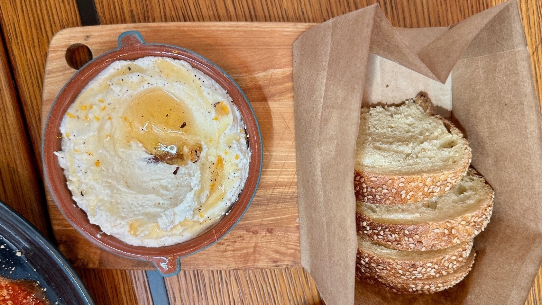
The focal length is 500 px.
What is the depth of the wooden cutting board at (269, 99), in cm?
34.7
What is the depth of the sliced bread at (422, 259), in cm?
33.2
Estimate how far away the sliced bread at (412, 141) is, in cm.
33.0
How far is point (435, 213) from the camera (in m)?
0.331
